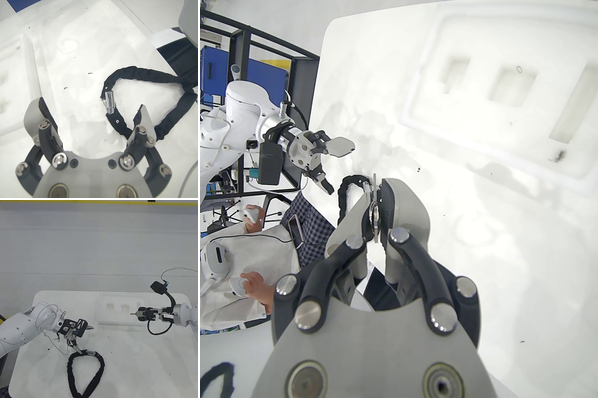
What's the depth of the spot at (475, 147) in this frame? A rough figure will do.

about 28 cm

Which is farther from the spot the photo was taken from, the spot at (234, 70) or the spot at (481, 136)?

the spot at (234, 70)

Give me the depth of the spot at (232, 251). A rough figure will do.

about 67 cm

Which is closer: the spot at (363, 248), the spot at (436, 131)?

the spot at (363, 248)

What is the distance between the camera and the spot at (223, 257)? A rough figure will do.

about 60 cm

